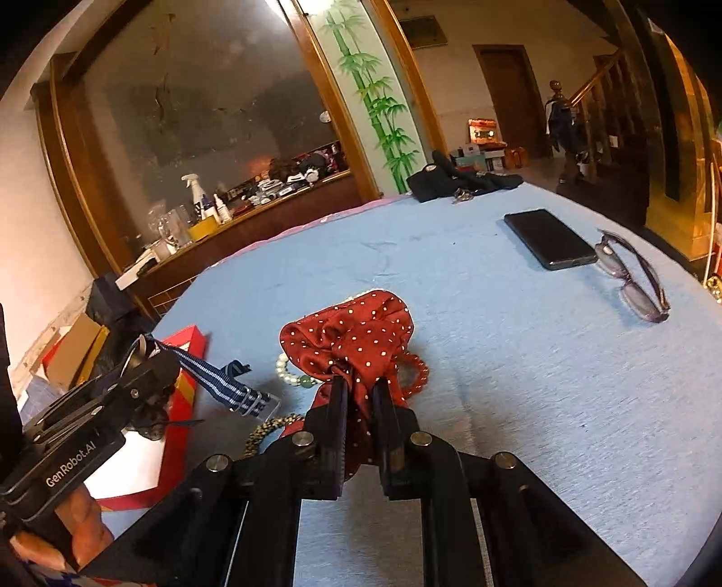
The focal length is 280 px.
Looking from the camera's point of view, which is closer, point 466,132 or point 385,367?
point 385,367

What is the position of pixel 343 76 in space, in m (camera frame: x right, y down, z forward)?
(-0.043, -0.785, 0.679)

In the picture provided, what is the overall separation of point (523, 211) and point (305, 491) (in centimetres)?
46.5

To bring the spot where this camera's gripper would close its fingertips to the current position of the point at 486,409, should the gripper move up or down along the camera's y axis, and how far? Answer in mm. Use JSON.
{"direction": "down", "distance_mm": 29}

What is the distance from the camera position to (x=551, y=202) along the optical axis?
36.9 centimetres

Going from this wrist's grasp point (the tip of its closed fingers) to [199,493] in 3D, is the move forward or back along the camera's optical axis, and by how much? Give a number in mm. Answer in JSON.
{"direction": "back", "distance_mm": 80}

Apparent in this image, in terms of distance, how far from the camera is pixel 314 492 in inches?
2.42

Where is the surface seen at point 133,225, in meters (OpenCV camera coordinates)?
(-1.148, -0.449, 1.037)

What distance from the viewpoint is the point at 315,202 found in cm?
80.3

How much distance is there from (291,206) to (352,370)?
79.9cm

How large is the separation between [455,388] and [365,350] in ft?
0.342

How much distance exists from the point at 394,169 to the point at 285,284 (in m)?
0.686

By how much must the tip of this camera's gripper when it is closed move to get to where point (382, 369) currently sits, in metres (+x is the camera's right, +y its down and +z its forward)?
(0.010, -0.013, -0.018)

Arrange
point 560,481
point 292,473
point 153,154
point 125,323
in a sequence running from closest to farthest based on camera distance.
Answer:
point 292,473
point 560,481
point 153,154
point 125,323

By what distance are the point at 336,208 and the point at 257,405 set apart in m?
0.755

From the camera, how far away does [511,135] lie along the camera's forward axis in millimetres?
3229

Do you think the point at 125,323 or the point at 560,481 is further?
the point at 125,323

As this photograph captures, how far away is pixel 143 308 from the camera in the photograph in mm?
1120

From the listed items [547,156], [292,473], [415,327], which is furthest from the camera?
[547,156]

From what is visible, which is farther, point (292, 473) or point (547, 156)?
point (547, 156)

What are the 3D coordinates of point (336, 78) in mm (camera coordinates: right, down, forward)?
(-65, -780, 680)

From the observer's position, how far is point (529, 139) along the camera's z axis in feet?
10.480

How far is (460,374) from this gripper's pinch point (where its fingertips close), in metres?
0.101

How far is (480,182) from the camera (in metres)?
0.484

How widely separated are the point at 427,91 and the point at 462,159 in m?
3.418

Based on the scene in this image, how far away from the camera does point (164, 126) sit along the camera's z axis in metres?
0.736

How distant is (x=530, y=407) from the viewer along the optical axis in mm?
149
